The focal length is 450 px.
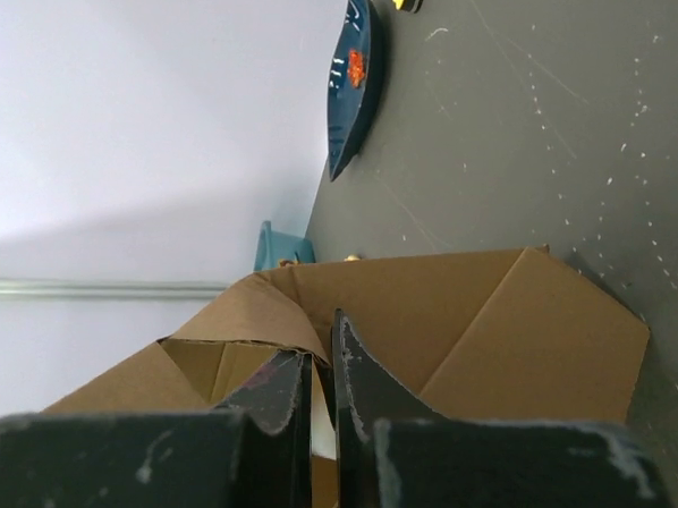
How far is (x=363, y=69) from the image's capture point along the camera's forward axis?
0.526 metres

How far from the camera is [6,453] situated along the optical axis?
31 mm

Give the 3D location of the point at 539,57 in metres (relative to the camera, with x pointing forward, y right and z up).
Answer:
(0.256, 0.116, 0.114)

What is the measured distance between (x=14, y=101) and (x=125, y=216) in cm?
23.8

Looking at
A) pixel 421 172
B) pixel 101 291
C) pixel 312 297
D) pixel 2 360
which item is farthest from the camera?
pixel 101 291

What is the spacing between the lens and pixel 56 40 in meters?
0.548

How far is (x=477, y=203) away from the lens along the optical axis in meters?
0.310

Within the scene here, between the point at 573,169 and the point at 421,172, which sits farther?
the point at 421,172

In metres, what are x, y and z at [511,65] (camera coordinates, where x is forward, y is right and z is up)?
(0.280, 0.109, 0.119)

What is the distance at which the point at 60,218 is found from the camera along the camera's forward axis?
2.504ft

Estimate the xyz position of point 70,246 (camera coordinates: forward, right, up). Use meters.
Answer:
(0.816, -0.494, 0.013)

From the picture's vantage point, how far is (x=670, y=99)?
0.180 metres

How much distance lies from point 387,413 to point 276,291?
8.3cm

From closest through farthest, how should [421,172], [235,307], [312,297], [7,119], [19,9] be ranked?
[235,307] → [312,297] → [421,172] → [19,9] → [7,119]

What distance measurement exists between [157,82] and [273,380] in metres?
0.623

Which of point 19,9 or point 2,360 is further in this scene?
point 2,360

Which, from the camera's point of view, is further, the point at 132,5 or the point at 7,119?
the point at 7,119

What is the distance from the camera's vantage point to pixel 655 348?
180mm

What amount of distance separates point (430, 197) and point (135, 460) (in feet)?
1.192

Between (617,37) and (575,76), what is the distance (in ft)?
0.086

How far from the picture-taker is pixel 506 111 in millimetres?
284

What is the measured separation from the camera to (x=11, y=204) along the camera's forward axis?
0.725 m

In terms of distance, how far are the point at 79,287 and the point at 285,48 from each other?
2.110ft
